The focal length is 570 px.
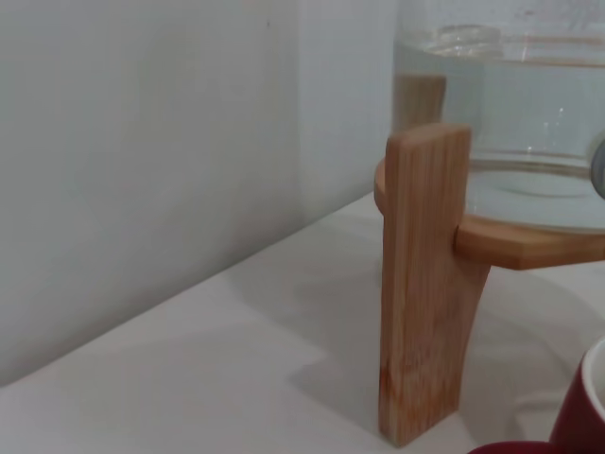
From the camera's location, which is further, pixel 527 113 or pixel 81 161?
pixel 81 161

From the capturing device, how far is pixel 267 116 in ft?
1.387

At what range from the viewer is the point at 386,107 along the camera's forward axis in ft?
1.780

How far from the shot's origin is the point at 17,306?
317mm

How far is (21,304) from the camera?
319 mm

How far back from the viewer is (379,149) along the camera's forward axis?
553mm

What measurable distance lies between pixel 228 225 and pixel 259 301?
2.90 inches

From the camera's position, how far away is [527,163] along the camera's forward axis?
227mm

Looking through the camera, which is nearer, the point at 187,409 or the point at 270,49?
the point at 187,409

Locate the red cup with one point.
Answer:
(581, 416)

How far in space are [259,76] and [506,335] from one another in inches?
9.24

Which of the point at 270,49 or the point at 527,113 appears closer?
the point at 527,113

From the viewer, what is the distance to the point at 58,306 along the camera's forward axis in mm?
337

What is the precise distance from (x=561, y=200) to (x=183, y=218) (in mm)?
243

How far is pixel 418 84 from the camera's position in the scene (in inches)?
9.77

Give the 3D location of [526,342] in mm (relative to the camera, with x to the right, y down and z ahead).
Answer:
(131, 64, 330)

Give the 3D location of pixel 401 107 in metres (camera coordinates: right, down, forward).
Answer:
(0.048, -0.056, 0.263)

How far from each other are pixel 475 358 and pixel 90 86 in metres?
0.256
